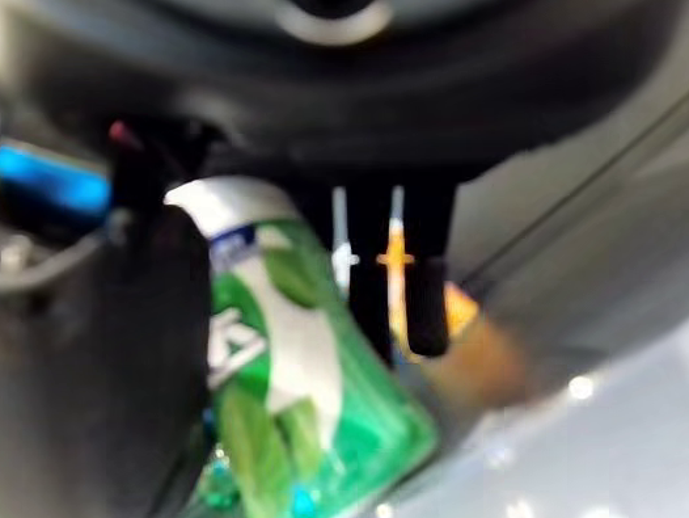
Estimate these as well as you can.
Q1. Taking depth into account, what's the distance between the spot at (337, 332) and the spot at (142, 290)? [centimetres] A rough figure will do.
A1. 4

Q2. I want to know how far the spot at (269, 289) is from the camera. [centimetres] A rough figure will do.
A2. 8

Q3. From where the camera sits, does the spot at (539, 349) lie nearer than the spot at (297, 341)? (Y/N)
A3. N

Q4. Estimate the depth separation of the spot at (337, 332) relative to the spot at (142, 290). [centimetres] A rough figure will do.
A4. 2

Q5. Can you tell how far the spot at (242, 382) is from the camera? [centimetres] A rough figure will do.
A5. 8

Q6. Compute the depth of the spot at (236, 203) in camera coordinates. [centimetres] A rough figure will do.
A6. 8

